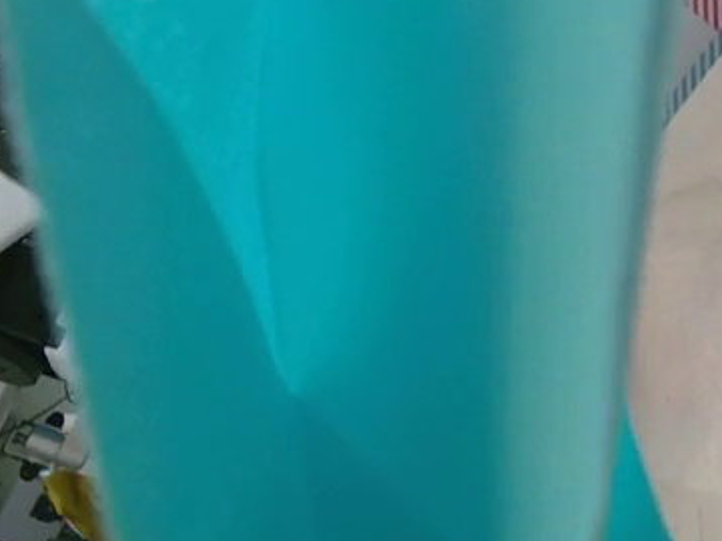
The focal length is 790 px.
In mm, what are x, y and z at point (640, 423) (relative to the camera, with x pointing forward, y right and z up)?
(488, 181, -99)

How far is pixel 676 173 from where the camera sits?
598mm

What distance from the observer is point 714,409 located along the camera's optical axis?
1.414 ft

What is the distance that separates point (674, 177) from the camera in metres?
0.598

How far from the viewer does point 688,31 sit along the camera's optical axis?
2.202ft

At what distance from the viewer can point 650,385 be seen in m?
0.496

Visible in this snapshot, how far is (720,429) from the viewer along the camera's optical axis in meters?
0.418

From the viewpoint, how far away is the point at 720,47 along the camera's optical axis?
675 mm

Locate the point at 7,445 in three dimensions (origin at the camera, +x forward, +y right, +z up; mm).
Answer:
(922, -393, -197)

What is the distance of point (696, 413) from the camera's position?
0.442m

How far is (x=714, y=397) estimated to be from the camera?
1.429 feet
